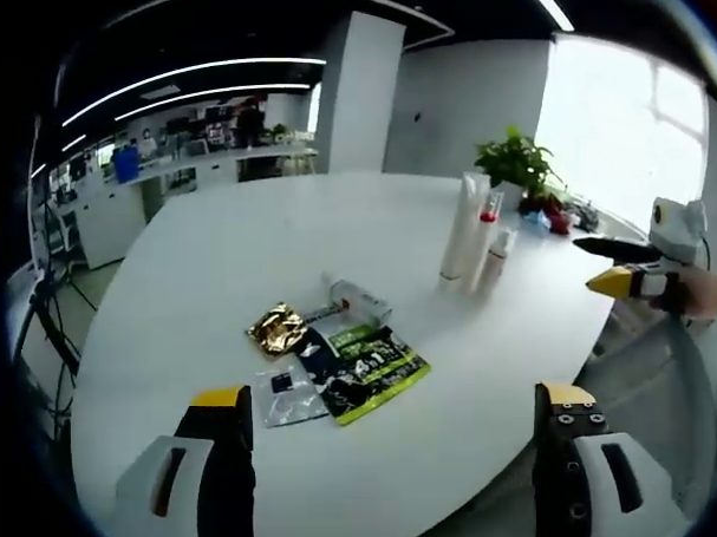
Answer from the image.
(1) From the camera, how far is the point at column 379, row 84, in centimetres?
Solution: 226.3
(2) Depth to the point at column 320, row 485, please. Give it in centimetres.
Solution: 13.9
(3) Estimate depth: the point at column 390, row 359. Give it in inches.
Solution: 10.1
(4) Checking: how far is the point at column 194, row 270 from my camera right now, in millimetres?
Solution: 378
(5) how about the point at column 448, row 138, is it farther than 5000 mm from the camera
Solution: no
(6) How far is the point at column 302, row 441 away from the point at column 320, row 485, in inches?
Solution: 1.7
